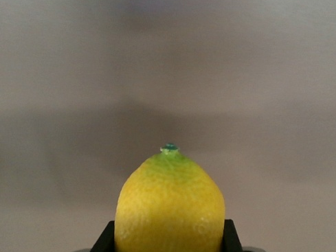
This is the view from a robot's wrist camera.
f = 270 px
3D distance between point [13, 29] and the lemon at [171, 224] = 22 cm
deeper object, the lemon at [171, 224] vs point [285, 162] = Point [285, 162]
camera range to point [154, 82] = 24 cm
distance from camera to point [4, 172] = 32 cm
